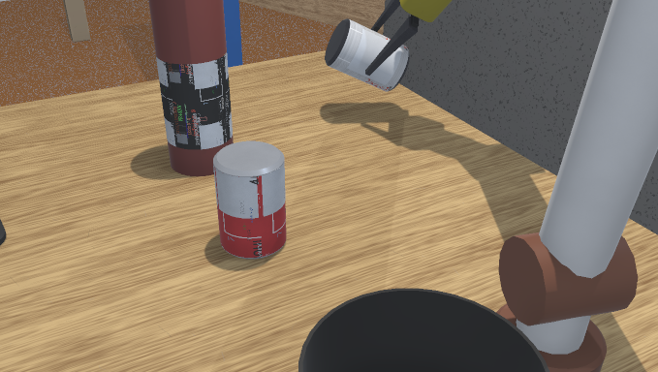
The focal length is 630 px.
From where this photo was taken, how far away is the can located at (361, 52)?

91.8 cm.

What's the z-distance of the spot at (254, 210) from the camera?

64.5 cm.

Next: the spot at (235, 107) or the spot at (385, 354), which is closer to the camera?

The spot at (385, 354).

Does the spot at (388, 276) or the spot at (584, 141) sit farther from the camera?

The spot at (388, 276).

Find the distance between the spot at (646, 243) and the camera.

72.0 cm.

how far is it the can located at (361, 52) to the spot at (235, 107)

23.7 cm.

